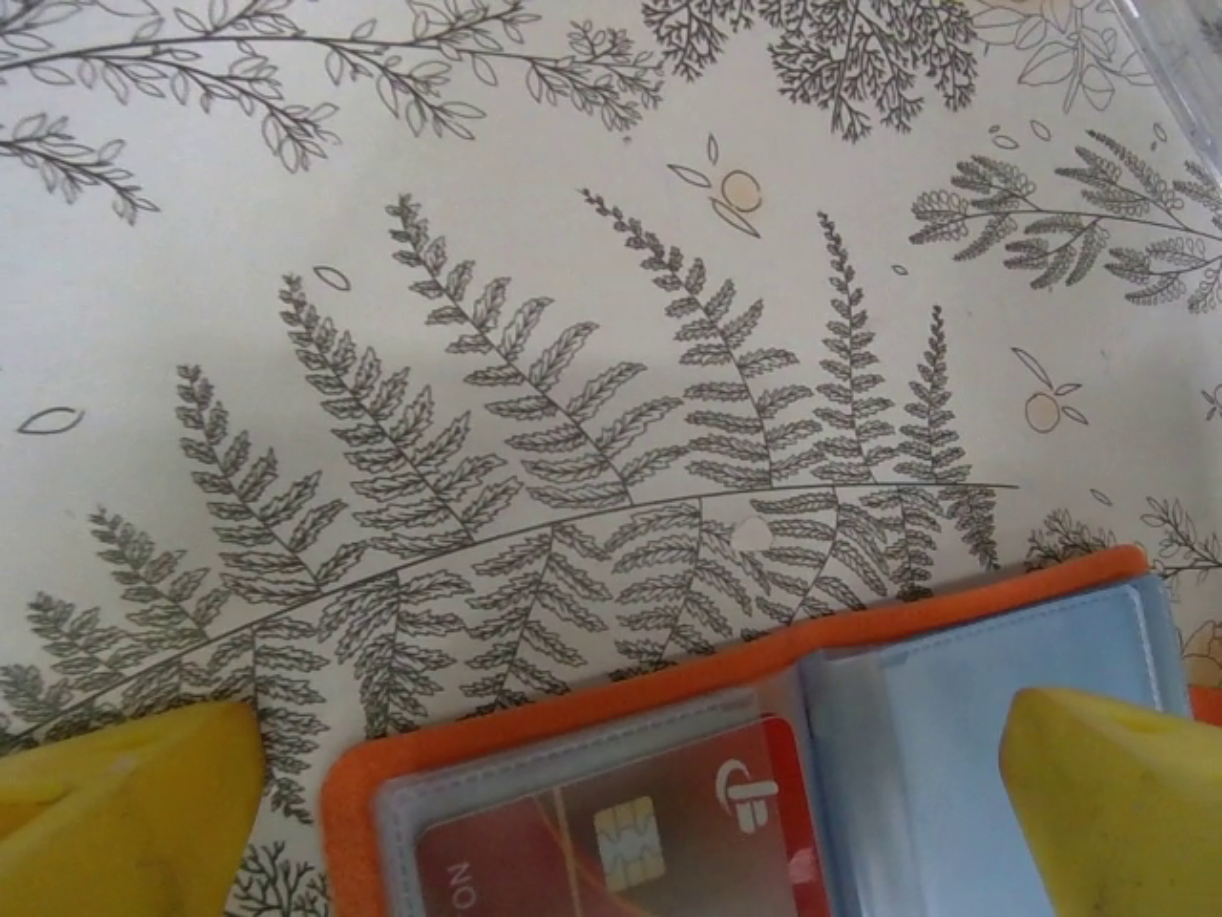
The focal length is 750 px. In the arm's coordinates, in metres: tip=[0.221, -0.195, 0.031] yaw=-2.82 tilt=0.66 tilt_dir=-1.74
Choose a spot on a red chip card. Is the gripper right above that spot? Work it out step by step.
Red chip card: at (631, 841)
Where the gripper would land: (610, 718)
Error right in the image ≈ 0.002 m
Error up in the image ≈ -0.014 m
Image right, in the arm's axes = (cos(yaw), sin(yaw)) = (cos(-2.82), sin(-2.82)) = (-0.949, -0.316)
Image up, in the arm's axes = (-sin(yaw), cos(yaw)) = (0.316, -0.949)
Move = error right * image right + error up * image up = 0.002 * (-0.949, -0.316) + (-0.014) * (0.316, -0.949) = (-0.006, 0.013) m
Target = tip + move = (0.221, -0.195) + (-0.006, 0.013) = (0.215, -0.182) m
Distance to move = sqrt((-0.006)^2 + 0.013^2) = 0.014 m
Lined up (within 0.02 m)? 0.014 < 0.02, so yes
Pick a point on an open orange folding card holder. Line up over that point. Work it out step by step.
Open orange folding card holder: at (993, 669)
Where the gripper would land: (610, 718)
Error right in the image ≈ 0.063 m
Error up in the image ≈ 0.003 m
Image right, in the arm's axes = (cos(yaw), sin(yaw)) = (cos(-2.82), sin(-2.82)) = (-0.949, -0.316)
Image up, in the arm's axes = (-sin(yaw), cos(yaw)) = (0.316, -0.949)
Move = error right * image right + error up * image up = 0.063 * (-0.949, -0.316) + 0.003 * (0.316, -0.949) = (-0.059, -0.023) m
Target = tip + move = (0.221, -0.195) + (-0.059, -0.023) = (0.162, -0.218) m
Distance to move = sqrt((-0.059)^2 + (-0.023)^2) = 0.063 m
Lined up already (within 0.02 m)? 0.063 >= 0.02, so no
